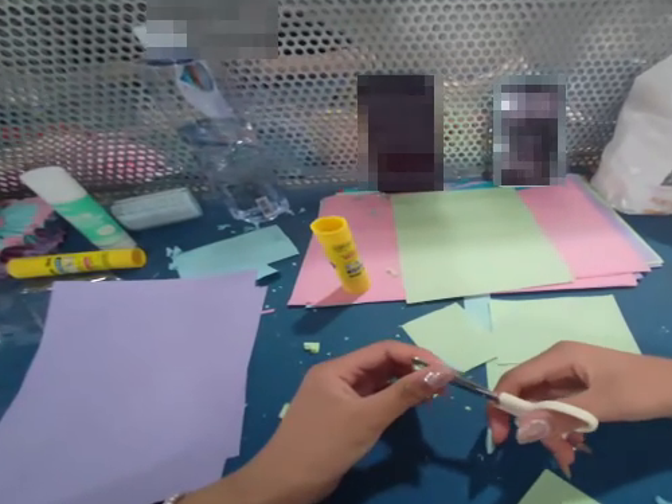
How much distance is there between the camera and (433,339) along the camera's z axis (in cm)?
31.7

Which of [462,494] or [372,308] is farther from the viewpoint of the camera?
[372,308]

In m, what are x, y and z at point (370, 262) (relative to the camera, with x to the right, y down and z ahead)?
(0.033, 0.013, 0.412)

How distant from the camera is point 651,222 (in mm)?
377

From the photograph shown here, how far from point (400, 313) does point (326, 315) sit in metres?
0.062

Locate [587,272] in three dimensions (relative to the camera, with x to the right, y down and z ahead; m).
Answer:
(0.220, 0.024, 0.332)

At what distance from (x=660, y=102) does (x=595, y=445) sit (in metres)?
0.403

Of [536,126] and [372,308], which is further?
[536,126]

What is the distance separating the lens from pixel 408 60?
905mm

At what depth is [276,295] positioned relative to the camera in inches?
15.80

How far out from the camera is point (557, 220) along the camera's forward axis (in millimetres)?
411

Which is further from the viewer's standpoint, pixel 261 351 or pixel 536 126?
pixel 536 126

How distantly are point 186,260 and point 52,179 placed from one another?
0.135 meters

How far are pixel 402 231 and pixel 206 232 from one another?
0.213m

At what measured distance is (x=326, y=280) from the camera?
1.328ft

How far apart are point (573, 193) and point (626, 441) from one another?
0.357m

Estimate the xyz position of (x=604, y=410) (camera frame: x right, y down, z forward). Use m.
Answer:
(0.130, 0.106, 0.181)

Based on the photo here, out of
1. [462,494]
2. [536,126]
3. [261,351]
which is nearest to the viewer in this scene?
[462,494]

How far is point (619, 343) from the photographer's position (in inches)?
10.60

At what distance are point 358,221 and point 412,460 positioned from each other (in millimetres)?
312

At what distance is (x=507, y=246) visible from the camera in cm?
39.2

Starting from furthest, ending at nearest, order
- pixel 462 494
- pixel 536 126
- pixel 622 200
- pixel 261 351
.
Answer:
pixel 536 126 > pixel 622 200 > pixel 261 351 > pixel 462 494

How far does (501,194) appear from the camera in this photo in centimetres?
47.1
